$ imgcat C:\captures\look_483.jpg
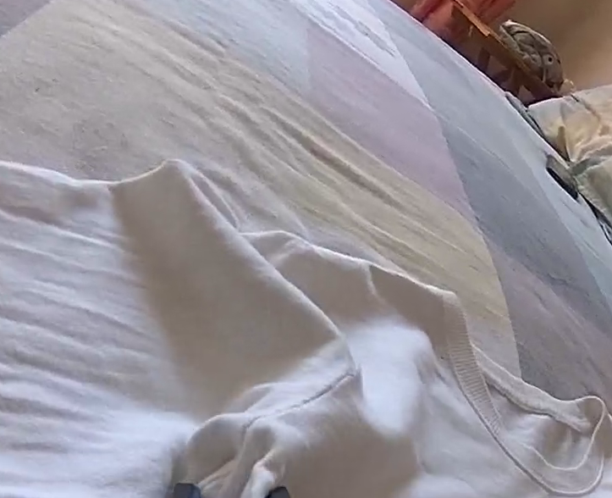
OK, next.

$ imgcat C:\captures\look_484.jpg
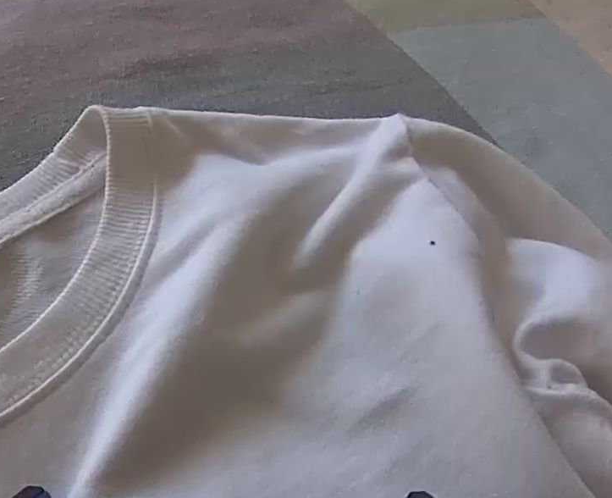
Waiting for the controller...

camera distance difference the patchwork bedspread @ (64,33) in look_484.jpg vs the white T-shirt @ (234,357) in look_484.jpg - 8.4 cm.
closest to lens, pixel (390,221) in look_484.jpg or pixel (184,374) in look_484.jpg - Pixel (184,374) in look_484.jpg.
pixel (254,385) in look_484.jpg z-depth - 16.8 cm.
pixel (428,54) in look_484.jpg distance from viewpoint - 32.2 cm.
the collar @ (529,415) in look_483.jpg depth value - 34.8 cm.
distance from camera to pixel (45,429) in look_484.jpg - 14.7 cm.
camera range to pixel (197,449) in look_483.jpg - 15.9 cm.
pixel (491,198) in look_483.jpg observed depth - 60.2 cm.
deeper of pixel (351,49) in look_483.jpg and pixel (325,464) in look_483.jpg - Pixel (351,49) in look_483.jpg.
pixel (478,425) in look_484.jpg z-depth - 16.8 cm.
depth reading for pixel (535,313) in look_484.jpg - 19.2 cm.
